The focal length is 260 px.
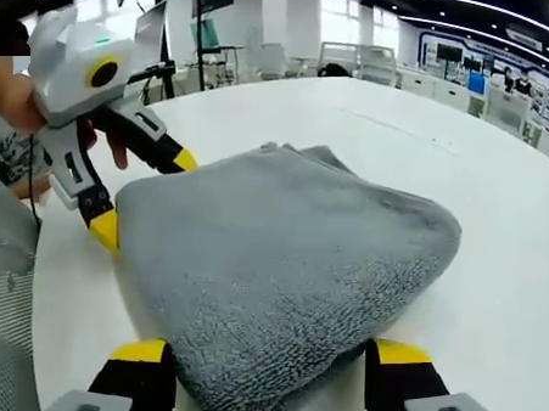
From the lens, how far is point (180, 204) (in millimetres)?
160

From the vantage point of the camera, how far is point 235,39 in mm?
3955

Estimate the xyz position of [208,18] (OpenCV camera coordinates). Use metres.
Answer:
(-0.465, -1.435, 1.533)

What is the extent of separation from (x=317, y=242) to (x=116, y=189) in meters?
0.27

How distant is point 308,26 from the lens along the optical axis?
382.7cm

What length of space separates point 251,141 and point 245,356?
0.33 m

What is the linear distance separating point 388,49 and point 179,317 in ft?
10.71

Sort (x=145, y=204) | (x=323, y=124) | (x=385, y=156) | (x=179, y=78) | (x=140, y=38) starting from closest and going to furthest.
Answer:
(x=145, y=204) < (x=385, y=156) < (x=323, y=124) < (x=140, y=38) < (x=179, y=78)

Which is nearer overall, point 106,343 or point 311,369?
point 311,369

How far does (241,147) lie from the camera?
1.170ft

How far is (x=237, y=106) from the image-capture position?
1.899 feet

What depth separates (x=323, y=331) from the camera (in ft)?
0.29

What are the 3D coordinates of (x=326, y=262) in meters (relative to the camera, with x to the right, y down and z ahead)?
(0.025, 0.026, 0.116)

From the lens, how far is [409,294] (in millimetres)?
99

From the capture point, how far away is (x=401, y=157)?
33.7 cm

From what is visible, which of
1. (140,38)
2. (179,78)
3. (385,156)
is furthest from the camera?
(179,78)

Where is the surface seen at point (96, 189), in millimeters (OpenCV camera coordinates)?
(-126, -15, 152)

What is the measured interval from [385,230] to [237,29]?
5.03 m

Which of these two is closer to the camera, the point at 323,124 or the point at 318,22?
the point at 323,124

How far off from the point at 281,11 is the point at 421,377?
467.5cm

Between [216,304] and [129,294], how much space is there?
0.09 m

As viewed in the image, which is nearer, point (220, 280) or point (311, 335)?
point (311, 335)

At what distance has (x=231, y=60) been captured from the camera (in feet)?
6.81
